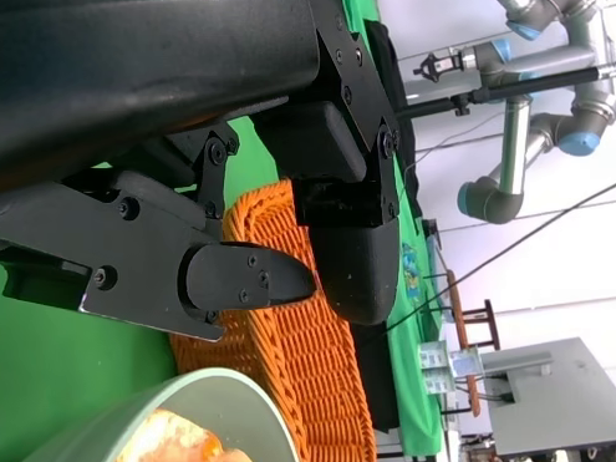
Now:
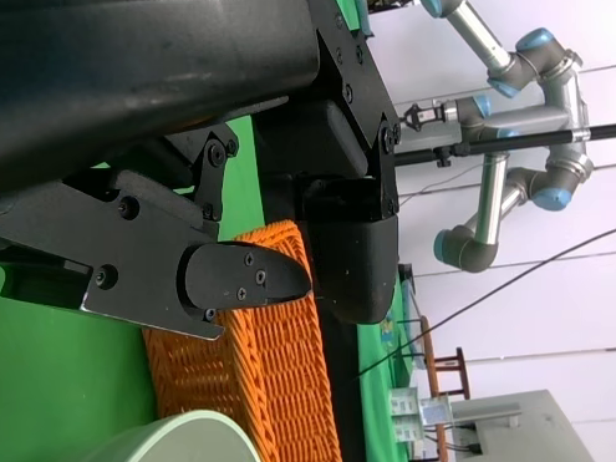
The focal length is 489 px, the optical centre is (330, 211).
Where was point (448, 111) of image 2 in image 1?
[466, 58]
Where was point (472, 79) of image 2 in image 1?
[490, 23]
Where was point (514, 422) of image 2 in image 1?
[546, 370]
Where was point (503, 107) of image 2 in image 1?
[524, 51]
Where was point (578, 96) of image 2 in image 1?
[604, 33]
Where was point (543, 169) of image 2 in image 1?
[568, 114]
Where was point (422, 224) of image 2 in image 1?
[444, 178]
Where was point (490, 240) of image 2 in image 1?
[516, 190]
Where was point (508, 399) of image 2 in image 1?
[539, 348]
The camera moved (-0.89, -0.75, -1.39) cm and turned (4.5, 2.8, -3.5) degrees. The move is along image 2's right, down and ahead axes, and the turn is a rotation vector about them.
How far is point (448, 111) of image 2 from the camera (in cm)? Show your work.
In image 1: (466, 58)
Lens distortion: small
With the camera's turn undone = (466, 58) rotated by (-4.5, -2.8, 3.5) degrees = (446, 108)
Shift in y = 108 - 111 = -3 px, too small to triangulate
Depth ≈ 151.8 cm
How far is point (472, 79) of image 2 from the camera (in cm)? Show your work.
In image 1: (490, 23)
Lens distortion: small
With the camera's turn undone = (490, 23) rotated by (-4.5, -2.8, 3.5) degrees = (470, 77)
Shift in x = 470 - 472 = -2 px, too small to triangulate
Depth ≈ 204.5 cm
